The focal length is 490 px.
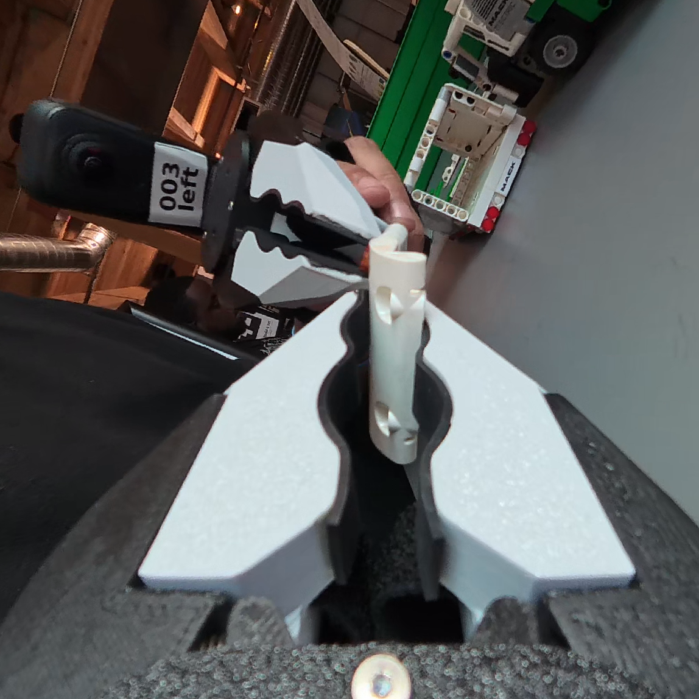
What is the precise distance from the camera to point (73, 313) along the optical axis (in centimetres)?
36.4

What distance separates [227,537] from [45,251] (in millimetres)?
4141

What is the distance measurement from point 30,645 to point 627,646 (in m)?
0.069

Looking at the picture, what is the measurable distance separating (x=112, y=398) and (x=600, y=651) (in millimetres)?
300

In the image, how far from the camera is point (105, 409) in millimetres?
296

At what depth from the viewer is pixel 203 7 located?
3.979 metres

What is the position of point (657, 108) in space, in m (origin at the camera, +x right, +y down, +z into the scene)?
(0.115, -0.088, 0.171)

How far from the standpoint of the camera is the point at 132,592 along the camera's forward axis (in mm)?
65

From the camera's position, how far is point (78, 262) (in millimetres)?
4065

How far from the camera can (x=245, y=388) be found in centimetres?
9.9

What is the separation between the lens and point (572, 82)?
0.268 m

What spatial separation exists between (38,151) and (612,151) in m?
0.241

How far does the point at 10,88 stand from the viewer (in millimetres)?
3839

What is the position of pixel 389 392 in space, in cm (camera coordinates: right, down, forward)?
(1.1, 1.1, 12.5)

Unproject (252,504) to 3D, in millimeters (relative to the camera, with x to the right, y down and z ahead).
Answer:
(-14, 23, 75)

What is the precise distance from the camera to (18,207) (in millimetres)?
3996
